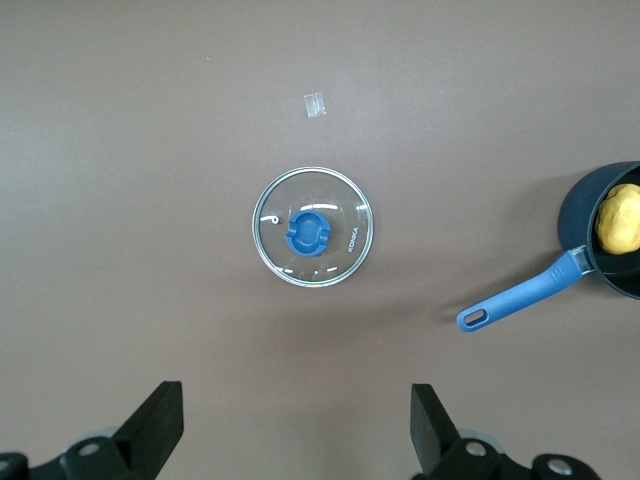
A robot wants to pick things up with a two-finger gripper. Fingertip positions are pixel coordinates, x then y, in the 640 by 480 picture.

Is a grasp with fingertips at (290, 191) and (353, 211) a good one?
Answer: No

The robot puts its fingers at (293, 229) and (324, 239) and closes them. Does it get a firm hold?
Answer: No

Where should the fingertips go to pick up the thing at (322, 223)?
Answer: [[287, 211], [332, 250]]

